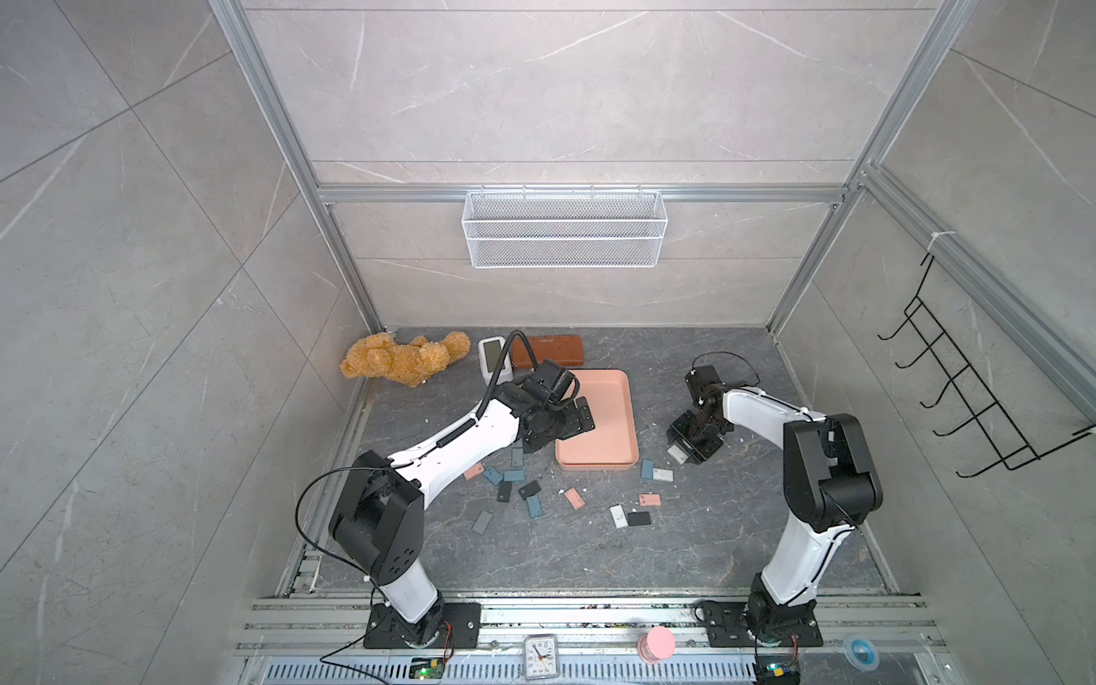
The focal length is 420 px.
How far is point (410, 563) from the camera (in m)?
0.49
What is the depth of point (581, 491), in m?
0.92
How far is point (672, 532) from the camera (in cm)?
86.4
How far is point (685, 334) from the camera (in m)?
1.23
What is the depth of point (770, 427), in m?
0.61
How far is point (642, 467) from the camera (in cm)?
94.7
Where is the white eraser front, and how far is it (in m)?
(617, 512), 0.881 m
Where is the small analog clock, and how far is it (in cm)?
(540, 653), 70.8 cm
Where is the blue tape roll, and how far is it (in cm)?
(861, 652), 73.1 cm
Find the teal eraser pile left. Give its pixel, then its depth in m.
(491, 474), 0.933 m
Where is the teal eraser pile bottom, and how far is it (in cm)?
(535, 507), 88.9 cm
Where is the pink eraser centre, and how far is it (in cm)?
(575, 499), 89.9 cm
